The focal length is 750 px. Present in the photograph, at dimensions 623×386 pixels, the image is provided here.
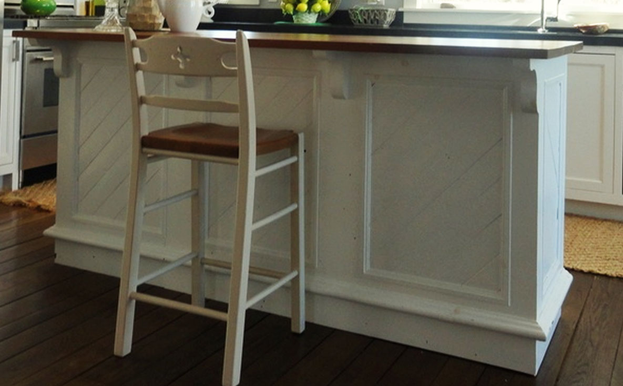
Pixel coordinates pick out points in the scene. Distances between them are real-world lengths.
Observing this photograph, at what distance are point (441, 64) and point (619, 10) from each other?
262 cm

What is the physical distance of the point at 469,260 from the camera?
7.40ft

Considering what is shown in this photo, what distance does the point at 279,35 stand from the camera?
8.73ft

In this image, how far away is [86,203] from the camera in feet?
9.81

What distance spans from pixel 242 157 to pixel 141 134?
1.20 feet

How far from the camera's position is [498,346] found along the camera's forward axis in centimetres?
222

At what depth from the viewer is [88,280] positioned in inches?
114

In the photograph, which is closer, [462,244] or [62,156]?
[462,244]

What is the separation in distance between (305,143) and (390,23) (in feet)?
8.82

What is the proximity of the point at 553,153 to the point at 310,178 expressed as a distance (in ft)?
2.54

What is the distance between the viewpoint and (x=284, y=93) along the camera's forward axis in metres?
2.49

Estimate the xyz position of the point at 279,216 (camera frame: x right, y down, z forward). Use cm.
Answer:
(-9, 7, 222)

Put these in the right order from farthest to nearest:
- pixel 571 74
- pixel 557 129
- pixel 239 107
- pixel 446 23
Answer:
pixel 446 23 > pixel 571 74 > pixel 557 129 > pixel 239 107

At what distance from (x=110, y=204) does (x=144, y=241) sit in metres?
0.23

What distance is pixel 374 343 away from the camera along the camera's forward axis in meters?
2.38

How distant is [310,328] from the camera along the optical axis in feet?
8.14

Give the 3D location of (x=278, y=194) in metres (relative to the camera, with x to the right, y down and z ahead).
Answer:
(-0.11, 0.01, 2.53)

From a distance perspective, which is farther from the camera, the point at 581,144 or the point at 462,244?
the point at 581,144

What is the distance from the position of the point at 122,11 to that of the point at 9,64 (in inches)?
38.5

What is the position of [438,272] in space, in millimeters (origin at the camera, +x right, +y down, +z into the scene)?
(392, 245, 2309)

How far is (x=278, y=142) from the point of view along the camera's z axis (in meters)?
2.21

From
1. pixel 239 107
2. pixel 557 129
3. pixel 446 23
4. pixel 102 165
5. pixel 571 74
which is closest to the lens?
pixel 239 107
